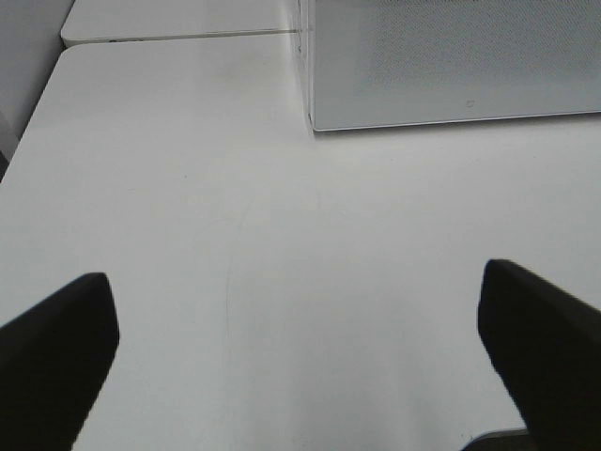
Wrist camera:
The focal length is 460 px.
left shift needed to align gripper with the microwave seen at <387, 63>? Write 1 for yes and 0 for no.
0
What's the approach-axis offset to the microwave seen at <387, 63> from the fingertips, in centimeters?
38.9 cm
